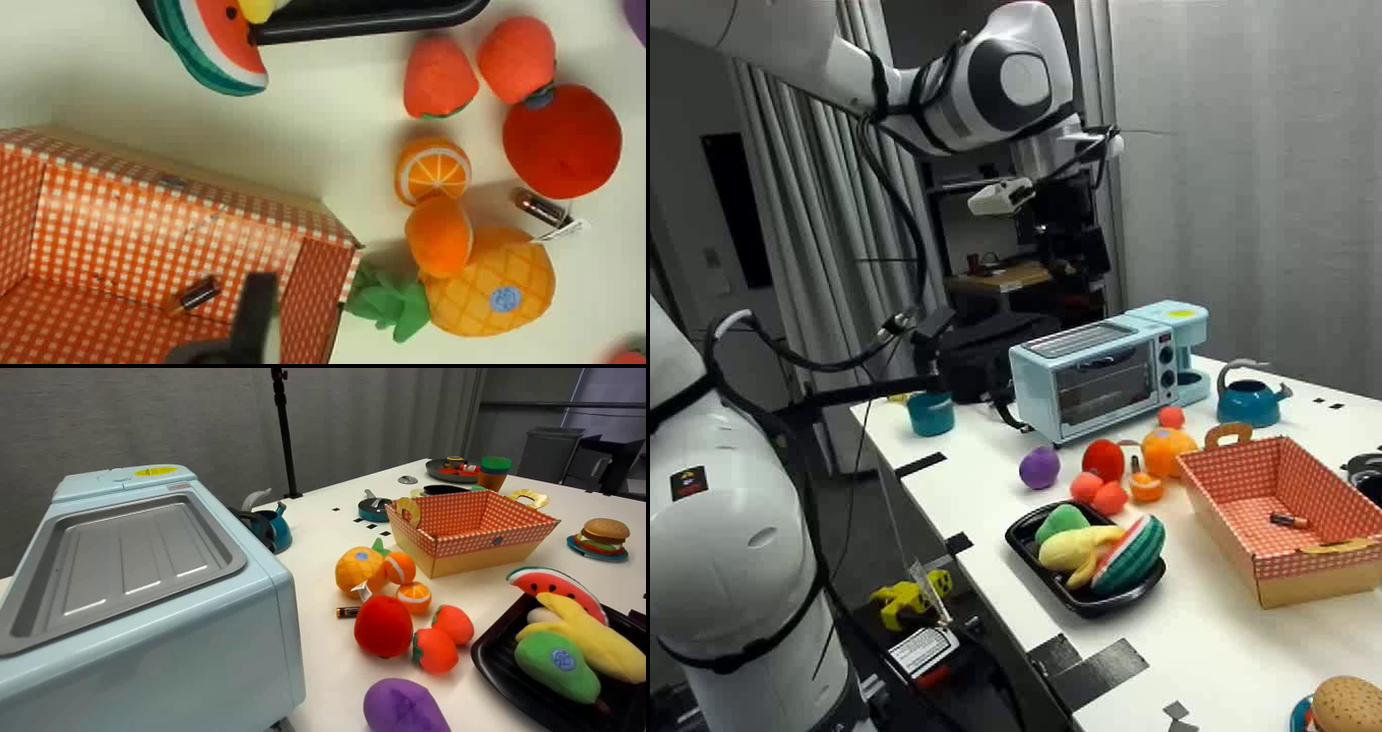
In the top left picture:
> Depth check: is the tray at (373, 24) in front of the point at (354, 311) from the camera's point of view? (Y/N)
Y
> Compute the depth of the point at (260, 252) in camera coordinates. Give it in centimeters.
57.1
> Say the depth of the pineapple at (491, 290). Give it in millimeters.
499
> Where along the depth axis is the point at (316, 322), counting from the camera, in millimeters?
507
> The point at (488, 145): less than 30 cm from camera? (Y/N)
N
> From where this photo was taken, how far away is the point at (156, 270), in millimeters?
578
